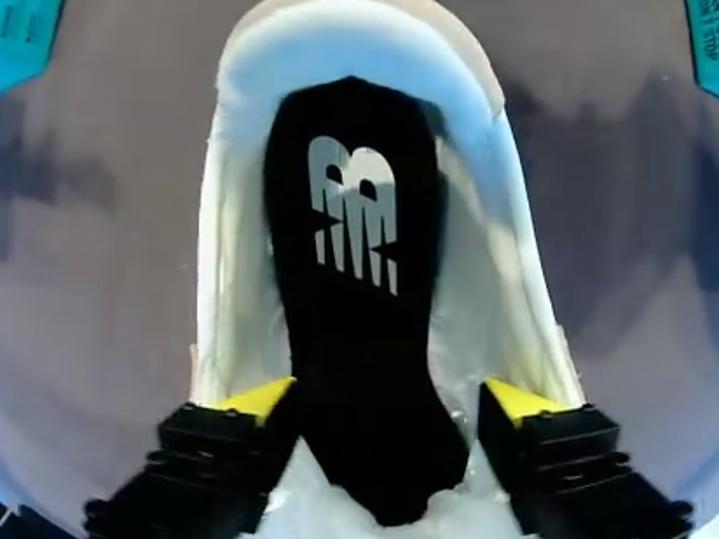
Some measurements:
Query: What depth does the camera see the shoe at pixel (515, 257) at? Answer in centimetres. A rough figure will do.
Result: I'd estimate 8cm.
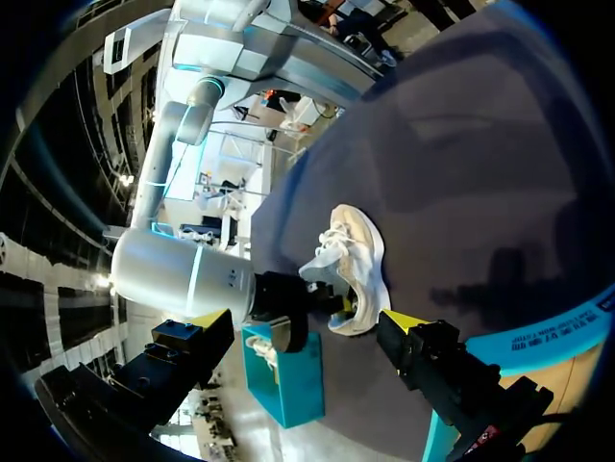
Query: What depth does the camera see the shoe at pixel (358, 259) at? Answer in centimetres. A rough figure will do.
Result: I'd estimate 37cm.
